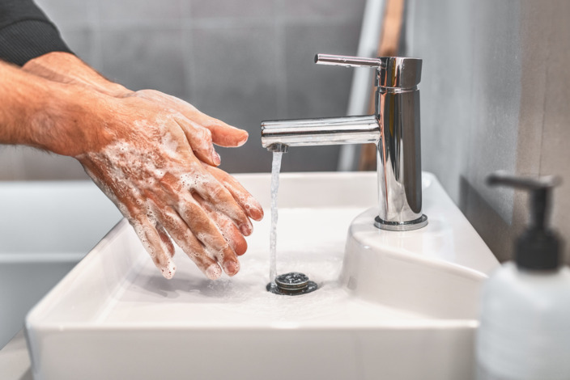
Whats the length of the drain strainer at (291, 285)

0.063 m

